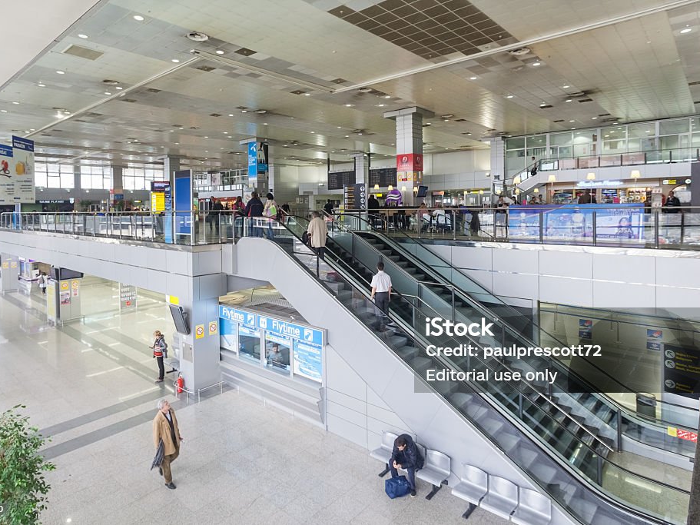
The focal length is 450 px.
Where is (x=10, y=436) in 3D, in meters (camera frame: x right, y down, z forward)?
(-3.14, 1.60, 4.04)

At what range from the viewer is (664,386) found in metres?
9.65

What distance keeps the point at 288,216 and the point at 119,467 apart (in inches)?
239

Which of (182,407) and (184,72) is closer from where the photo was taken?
(182,407)

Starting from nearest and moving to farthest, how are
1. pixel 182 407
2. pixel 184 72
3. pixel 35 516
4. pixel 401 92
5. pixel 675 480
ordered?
1. pixel 35 516
2. pixel 675 480
3. pixel 182 407
4. pixel 184 72
5. pixel 401 92

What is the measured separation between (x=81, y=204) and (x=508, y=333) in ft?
128

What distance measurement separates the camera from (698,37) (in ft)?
33.9

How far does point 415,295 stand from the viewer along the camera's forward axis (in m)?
8.79

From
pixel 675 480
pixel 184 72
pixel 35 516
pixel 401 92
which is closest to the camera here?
pixel 35 516

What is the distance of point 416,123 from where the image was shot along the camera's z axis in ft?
57.0

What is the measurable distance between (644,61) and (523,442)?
10956mm

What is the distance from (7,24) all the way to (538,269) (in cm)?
1016

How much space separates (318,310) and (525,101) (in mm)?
12238

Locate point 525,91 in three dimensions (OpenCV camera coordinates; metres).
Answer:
(5.82, -5.68, 15.07)

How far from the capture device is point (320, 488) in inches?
281

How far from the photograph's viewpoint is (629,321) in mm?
10424

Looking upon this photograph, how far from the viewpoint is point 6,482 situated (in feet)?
12.6

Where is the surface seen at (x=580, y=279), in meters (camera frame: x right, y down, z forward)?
(4.98, 0.37, 9.83)

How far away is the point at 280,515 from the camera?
21.1 feet

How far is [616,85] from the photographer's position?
47.9 ft

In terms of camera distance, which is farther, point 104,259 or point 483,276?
point 104,259

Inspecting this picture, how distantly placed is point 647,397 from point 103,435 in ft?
36.1
